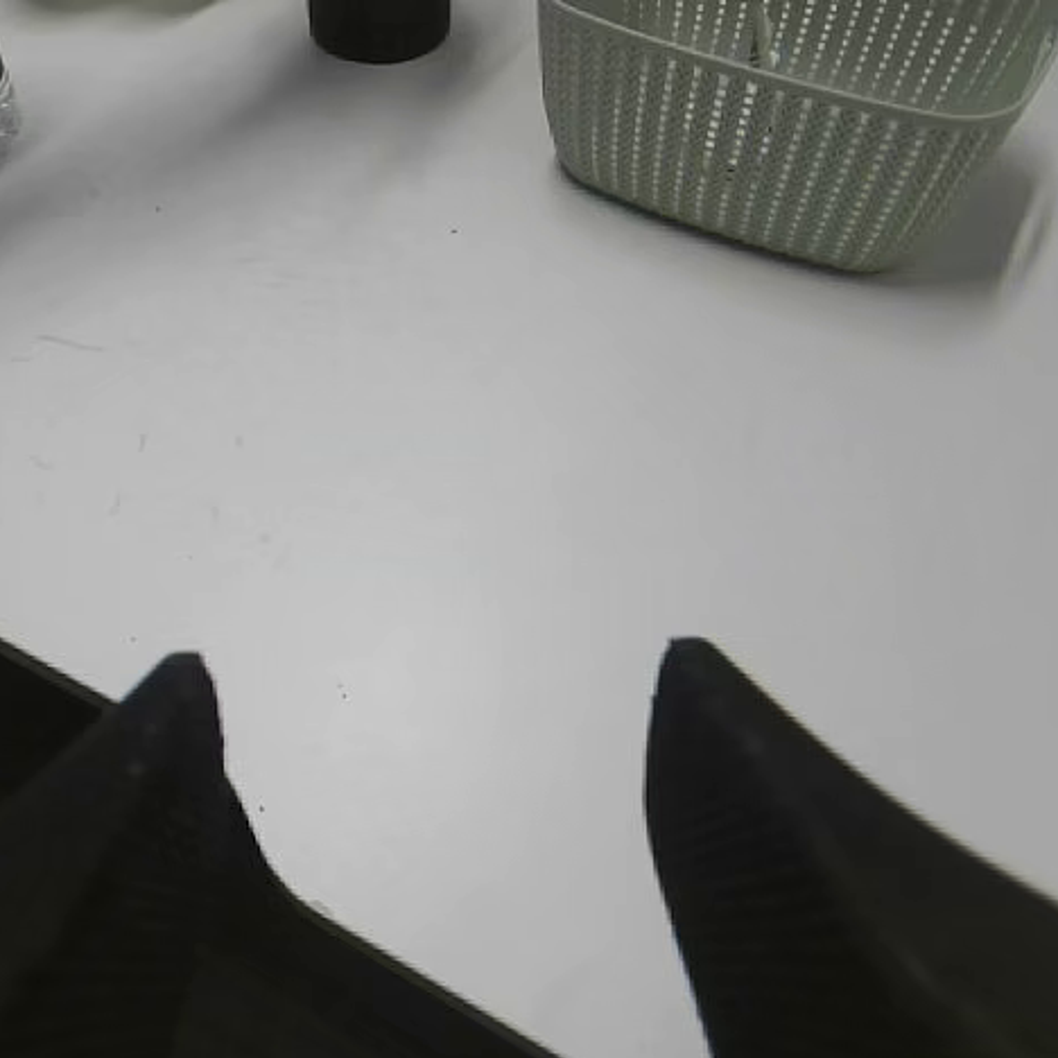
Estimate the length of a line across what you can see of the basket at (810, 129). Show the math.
Actual size ≈ 18.5 cm
Edge pixels: (554, 135), (1002, 135)
Size in pixels = 1002 - 554 = 448 px
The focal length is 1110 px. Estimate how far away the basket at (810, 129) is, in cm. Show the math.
Distance = focal length · actual size / size in pixels = 1110 · 18.5 / 448 = 45.8 cm
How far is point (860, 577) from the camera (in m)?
0.395
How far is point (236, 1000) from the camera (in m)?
1.004
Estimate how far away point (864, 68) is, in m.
0.549
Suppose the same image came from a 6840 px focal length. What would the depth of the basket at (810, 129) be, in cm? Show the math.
Distance = focal length · actual size / size in pixels = 6840 · 18.5 / 448 = 282.5 cm
